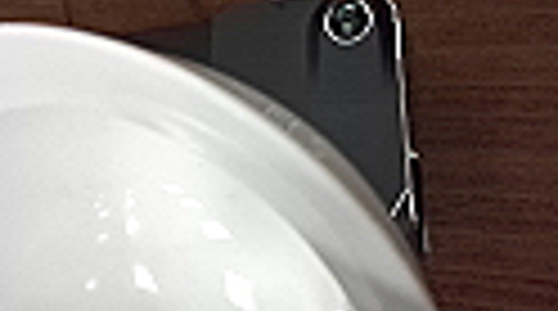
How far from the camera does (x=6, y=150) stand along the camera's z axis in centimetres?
15.7

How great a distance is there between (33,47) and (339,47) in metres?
0.374

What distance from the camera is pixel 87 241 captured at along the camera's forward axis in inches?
6.37

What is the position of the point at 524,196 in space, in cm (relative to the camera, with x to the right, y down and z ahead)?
(40.4, 6.7, 63.9)

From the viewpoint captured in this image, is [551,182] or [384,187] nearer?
[384,187]

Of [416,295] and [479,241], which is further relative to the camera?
[479,241]

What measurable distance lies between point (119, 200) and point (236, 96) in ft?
0.238

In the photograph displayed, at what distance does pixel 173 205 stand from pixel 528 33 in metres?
0.687

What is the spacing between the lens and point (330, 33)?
0.468 m

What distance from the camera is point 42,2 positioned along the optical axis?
0.991m

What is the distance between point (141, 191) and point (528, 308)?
29.29 inches

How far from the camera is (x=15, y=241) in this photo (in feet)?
0.537

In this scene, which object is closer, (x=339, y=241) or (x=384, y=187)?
(x=339, y=241)

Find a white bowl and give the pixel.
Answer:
[128, 227]

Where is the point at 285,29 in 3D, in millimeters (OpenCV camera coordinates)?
(9, -149, 483)

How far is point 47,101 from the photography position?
0.144m

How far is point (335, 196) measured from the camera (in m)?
0.111

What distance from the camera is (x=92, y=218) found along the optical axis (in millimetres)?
162
